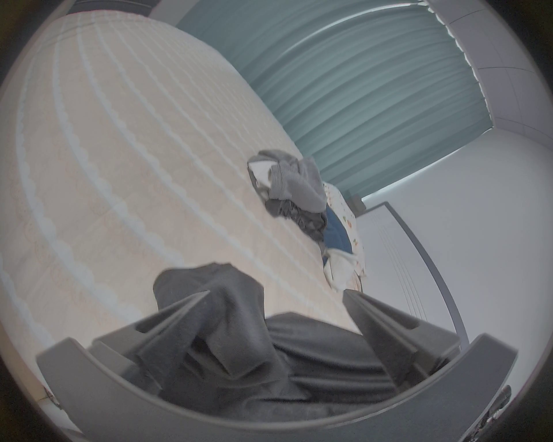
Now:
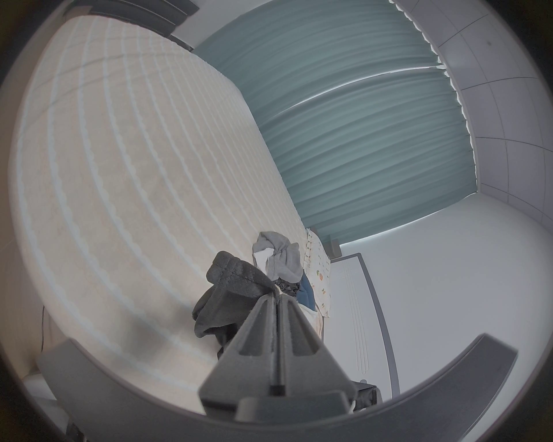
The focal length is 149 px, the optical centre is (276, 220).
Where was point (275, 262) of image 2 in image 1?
[281, 166]
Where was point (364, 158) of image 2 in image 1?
[370, 96]
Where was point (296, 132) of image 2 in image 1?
[289, 82]
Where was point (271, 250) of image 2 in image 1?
[275, 162]
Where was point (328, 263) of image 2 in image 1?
[353, 217]
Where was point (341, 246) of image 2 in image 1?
[364, 199]
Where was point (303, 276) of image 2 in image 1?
[328, 207]
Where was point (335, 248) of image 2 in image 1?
[357, 203]
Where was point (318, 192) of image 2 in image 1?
[327, 141]
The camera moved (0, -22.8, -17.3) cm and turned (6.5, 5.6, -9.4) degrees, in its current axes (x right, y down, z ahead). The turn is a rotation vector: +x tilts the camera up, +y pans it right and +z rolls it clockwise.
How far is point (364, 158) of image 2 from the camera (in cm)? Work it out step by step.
Match in image 1: (370, 96)
Lens distortion: too large to triangulate
Depth by eye ≈ 137.0 cm
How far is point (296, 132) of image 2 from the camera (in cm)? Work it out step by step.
Match in image 1: (289, 82)
Lens distortion: too large to triangulate
Depth by eye ≈ 144.3 cm
